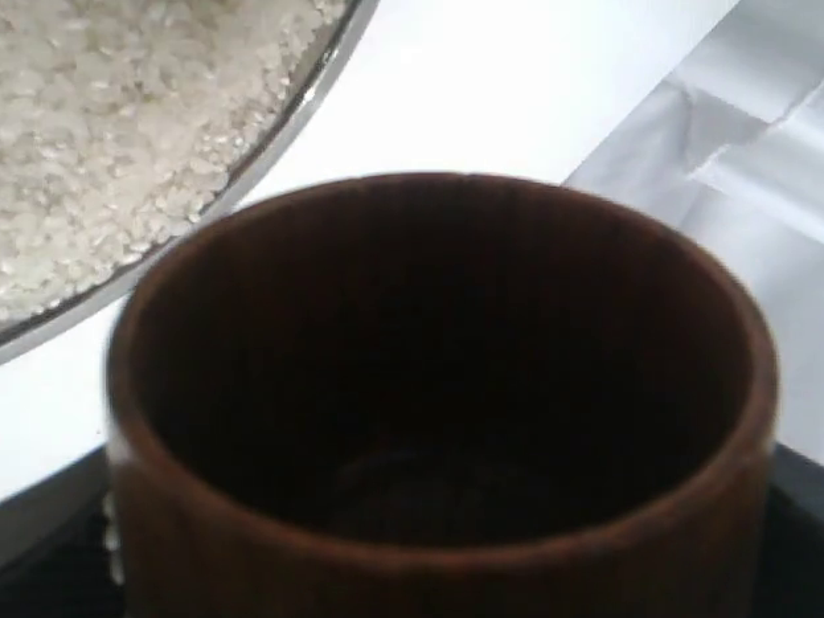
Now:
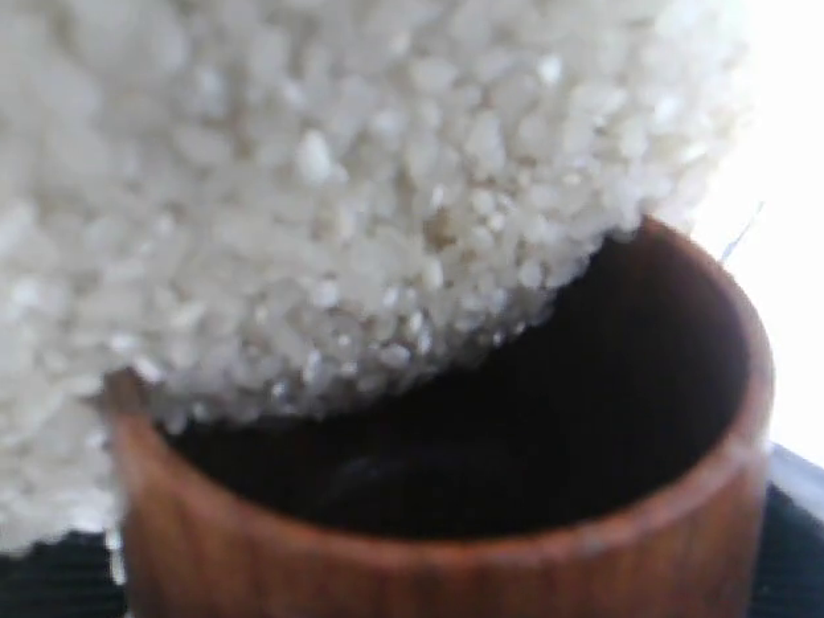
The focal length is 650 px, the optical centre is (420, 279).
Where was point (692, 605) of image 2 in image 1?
on the gripper
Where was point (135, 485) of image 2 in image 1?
moved
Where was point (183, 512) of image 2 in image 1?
on the gripper
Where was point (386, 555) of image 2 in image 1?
moved
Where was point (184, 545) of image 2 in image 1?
on the gripper
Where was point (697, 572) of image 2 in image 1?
on the gripper
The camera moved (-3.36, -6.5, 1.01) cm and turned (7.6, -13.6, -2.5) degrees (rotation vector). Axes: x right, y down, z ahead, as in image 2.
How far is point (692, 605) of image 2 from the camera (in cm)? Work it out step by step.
Same point in image 1: it moves with the camera, so can't triangulate
Estimated depth ≈ 6.5 cm
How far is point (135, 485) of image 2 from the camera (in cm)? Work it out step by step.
Same point in image 1: it moved, so can't triangulate
Estimated depth ≈ 6.4 cm
